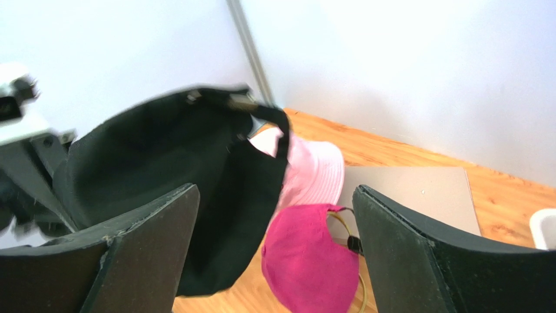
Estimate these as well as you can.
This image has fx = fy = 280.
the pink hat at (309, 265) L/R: right
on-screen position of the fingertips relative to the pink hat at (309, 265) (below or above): above
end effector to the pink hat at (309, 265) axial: 0.05 meters
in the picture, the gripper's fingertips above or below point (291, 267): above
